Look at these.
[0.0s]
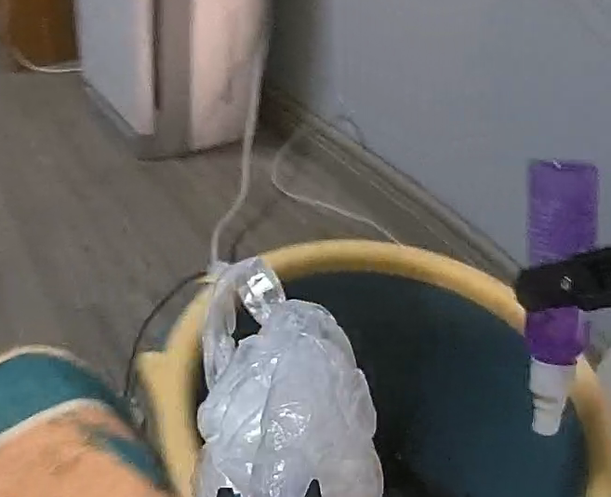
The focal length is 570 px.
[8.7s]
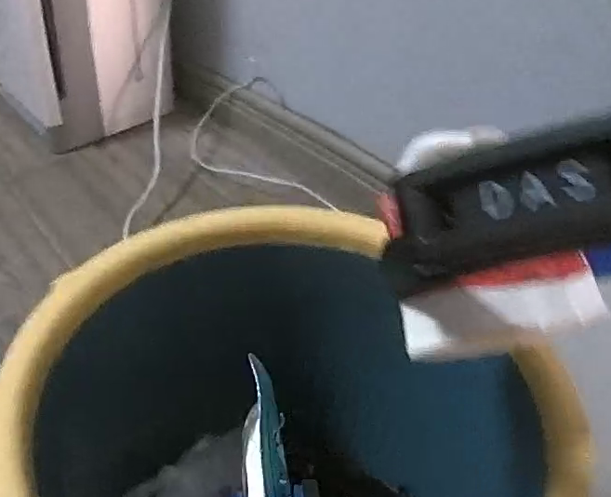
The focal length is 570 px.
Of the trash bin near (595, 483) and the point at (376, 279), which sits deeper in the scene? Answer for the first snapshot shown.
The point at (376, 279).
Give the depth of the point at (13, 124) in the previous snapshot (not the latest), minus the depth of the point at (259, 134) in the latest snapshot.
18 cm.
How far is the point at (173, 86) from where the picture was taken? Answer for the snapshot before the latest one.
93 cm.
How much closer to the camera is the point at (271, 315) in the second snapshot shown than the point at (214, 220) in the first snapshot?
51 cm.
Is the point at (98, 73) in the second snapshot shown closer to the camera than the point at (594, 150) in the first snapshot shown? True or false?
False.
